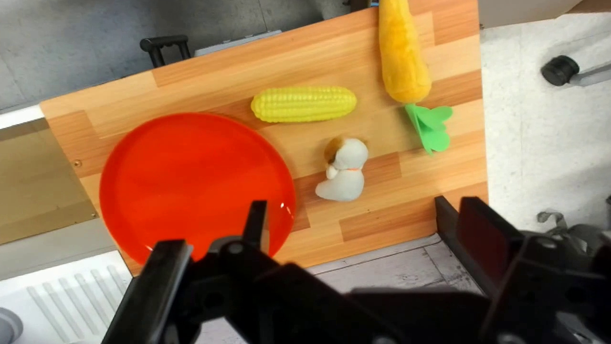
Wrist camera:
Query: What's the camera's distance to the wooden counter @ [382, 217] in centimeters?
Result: Approx. 38 cm
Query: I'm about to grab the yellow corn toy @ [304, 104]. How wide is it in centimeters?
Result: Approx. 3 cm
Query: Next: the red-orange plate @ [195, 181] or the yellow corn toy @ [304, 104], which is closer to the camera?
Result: The yellow corn toy
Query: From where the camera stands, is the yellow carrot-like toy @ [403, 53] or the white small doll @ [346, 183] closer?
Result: The yellow carrot-like toy
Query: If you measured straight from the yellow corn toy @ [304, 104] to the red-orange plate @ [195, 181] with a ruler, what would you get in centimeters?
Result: Approx. 14 cm
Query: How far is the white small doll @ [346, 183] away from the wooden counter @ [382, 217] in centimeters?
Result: Approx. 8 cm
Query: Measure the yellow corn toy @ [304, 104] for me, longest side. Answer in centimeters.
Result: Approx. 9 cm
